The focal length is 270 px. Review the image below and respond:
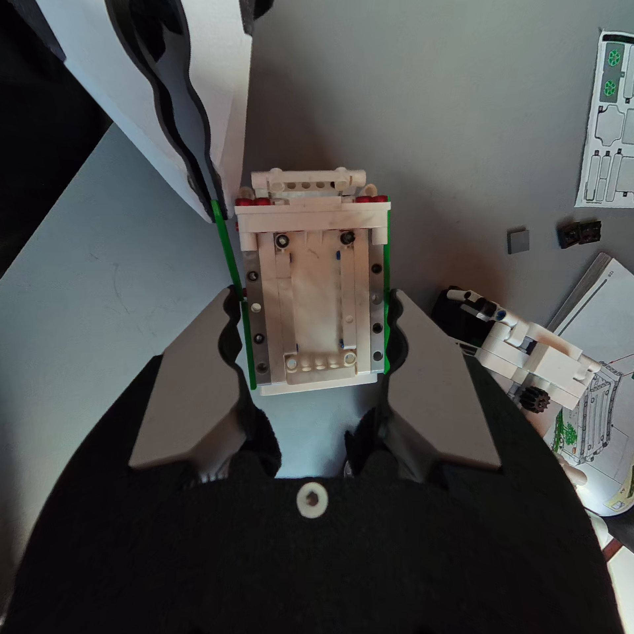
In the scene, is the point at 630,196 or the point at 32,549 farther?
the point at 630,196

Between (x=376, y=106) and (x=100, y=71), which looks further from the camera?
(x=376, y=106)

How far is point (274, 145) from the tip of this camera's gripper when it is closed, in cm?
10.2

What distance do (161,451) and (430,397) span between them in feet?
0.23

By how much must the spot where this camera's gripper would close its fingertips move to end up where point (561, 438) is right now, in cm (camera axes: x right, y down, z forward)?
(21.4, 12.1, 8.0)

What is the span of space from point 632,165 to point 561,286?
105mm

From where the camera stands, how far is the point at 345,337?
0.15 meters

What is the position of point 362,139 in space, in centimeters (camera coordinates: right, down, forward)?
(3.1, -12.0, 18.0)

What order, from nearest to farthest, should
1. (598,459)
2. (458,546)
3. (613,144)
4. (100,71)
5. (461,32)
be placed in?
1. (458,546)
2. (100,71)
3. (461,32)
4. (613,144)
5. (598,459)

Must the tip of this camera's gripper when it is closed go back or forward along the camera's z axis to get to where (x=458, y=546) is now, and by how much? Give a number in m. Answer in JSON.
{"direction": "back", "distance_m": 0.108}

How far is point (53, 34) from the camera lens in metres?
0.08

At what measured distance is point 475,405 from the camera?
7.2 cm

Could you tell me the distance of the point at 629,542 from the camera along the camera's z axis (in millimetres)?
251

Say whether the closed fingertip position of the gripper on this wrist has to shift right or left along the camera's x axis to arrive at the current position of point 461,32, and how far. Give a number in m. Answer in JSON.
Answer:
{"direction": "right", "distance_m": 0.097}

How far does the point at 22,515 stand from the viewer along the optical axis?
0.19m

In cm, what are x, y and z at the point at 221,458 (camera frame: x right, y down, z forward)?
(-2.4, 3.6, 6.8)

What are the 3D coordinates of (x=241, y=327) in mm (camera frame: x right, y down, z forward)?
(-52, 7, 184)

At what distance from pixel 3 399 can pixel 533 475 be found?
0.922 feet

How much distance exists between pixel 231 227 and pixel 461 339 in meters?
0.17

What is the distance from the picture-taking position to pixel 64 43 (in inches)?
3.33

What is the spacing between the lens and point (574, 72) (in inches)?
7.53

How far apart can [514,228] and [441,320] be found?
10.0 centimetres

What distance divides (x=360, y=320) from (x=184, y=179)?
0.344 feet

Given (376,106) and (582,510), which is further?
(376,106)

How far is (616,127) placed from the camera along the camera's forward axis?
0.20 metres

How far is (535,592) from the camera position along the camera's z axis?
3.9 centimetres

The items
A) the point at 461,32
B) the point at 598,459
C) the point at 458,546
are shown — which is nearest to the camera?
the point at 458,546
